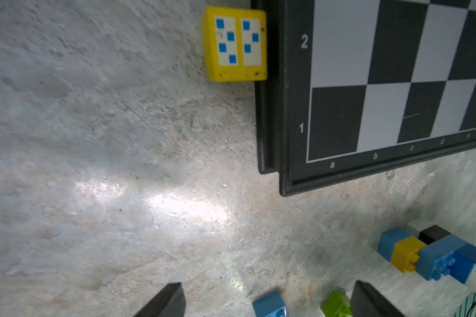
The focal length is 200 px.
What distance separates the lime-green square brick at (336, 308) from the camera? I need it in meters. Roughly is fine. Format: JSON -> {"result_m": 0.26}
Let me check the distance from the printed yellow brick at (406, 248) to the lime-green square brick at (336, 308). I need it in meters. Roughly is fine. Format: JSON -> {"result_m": 0.11}
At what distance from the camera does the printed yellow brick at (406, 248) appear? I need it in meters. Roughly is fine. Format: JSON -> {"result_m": 0.24}
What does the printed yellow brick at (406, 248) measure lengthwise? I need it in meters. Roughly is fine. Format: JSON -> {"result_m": 0.04}
